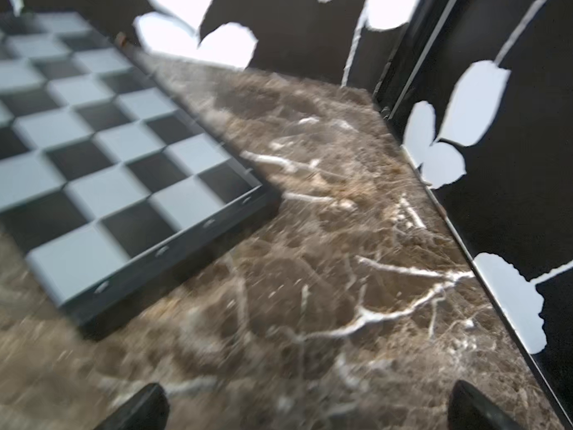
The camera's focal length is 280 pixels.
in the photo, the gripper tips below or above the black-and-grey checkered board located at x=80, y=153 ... below
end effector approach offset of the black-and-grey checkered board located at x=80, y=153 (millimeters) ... 109
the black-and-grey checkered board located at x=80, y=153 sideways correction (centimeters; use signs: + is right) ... -13.6
